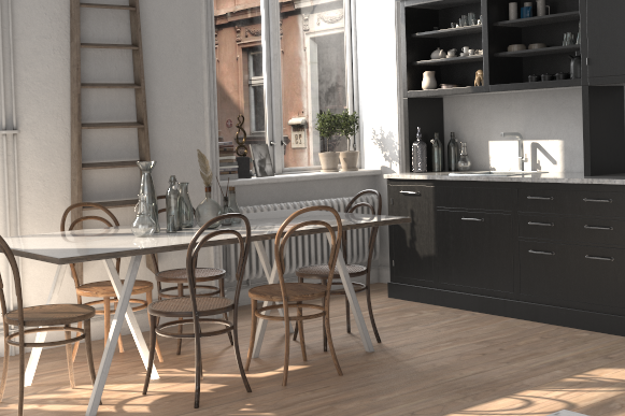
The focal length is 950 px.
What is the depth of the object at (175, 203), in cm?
524.7
